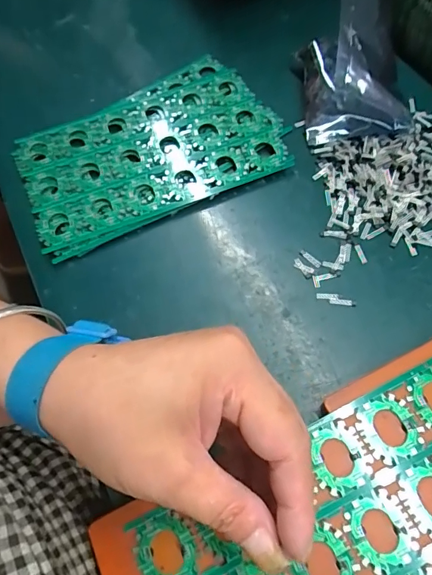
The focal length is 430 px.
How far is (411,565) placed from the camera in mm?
210

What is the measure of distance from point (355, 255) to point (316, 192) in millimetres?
62

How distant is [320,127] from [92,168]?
19.1 centimetres

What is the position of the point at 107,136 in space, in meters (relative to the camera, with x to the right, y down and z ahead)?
(-0.092, -0.128, 0.368)

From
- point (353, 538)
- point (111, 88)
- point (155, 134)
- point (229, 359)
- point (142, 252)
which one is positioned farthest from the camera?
point (111, 88)

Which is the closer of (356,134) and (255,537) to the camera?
(255,537)

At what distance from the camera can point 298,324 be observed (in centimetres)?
28.8

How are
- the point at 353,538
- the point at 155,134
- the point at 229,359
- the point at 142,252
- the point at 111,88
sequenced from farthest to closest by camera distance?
the point at 111,88 → the point at 155,134 → the point at 142,252 → the point at 353,538 → the point at 229,359

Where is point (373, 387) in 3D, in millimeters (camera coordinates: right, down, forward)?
(92, 58, 250)

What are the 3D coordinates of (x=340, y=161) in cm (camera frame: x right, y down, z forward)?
(9.9, -10.1, 34.3)

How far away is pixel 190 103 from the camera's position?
14.89 inches

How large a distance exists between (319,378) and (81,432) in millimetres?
158

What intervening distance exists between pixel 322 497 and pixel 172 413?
118mm

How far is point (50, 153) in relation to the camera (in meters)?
0.362

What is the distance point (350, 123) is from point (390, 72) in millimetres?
55

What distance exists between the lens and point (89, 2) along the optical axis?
19.29 inches

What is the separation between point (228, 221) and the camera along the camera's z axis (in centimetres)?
33.0

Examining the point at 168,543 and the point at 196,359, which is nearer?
the point at 196,359

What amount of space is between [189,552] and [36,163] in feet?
1.002

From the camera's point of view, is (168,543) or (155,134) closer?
(168,543)

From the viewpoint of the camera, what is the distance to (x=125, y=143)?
363 mm

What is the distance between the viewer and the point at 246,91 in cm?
38.1

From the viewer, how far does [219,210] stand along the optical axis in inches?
13.26
